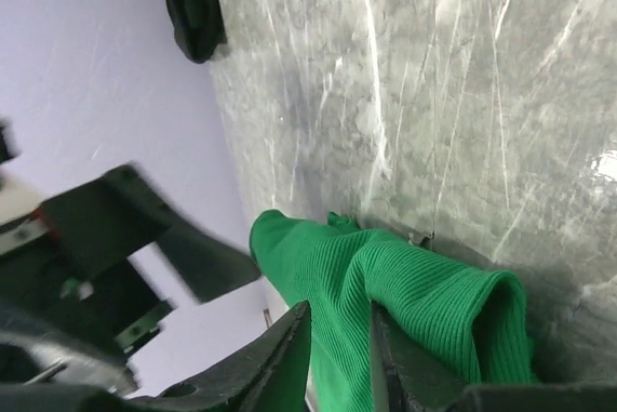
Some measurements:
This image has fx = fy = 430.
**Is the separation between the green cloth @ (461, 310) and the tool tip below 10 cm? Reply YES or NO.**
YES.

